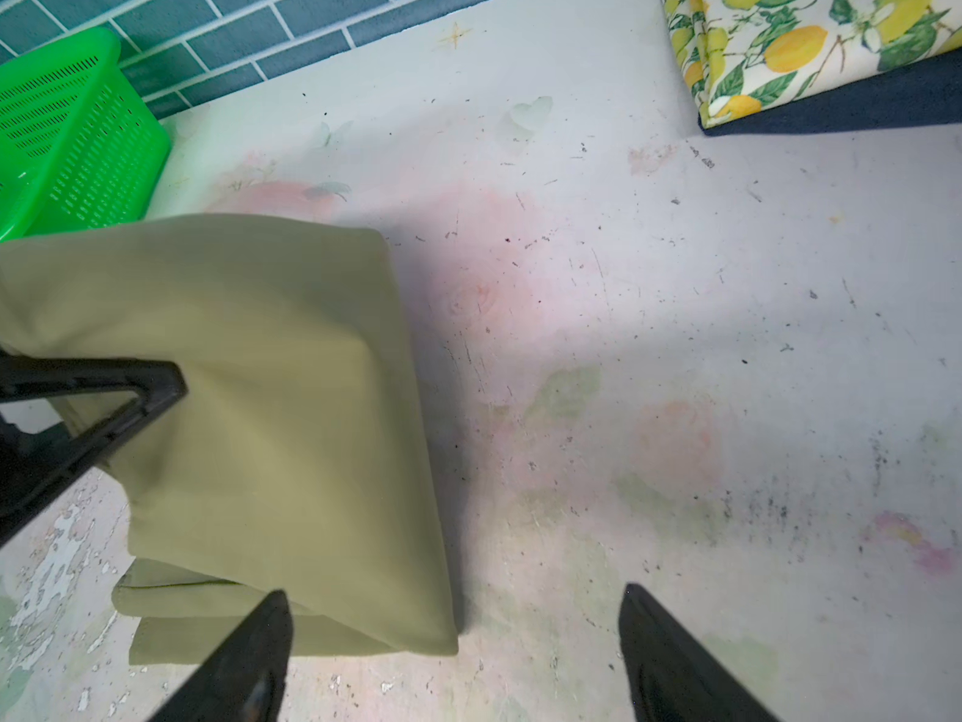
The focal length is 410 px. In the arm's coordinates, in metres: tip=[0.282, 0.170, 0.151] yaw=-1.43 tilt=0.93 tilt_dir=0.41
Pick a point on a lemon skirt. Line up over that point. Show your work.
Lemon skirt: pixel (803, 44)
Where the gripper would land: (535, 579)
Gap right in the picture ≈ 0.165 m
Gap up in the picture ≈ 0.237 m
Picture right, in the arm's axes = (cos(yaw), sin(yaw)) = (cos(-1.43), sin(-1.43)) = (0.140, -0.990)
Picture up, in the arm's axes = (-sin(yaw), cos(yaw)) = (0.990, 0.140)
Move = gap right × picture right + gap up × picture up = 0.165 × (0.140, -0.990) + 0.237 × (0.990, 0.140) = (0.258, -0.130) m
Target = tip + move = (0.282, 0.170) + (0.258, -0.130) = (0.540, 0.040) m
Distance to move = √(0.258² + (-0.130)²) = 0.289 m
Already lined up (within 0.02 m)? 0.289 ≥ 0.02, so no
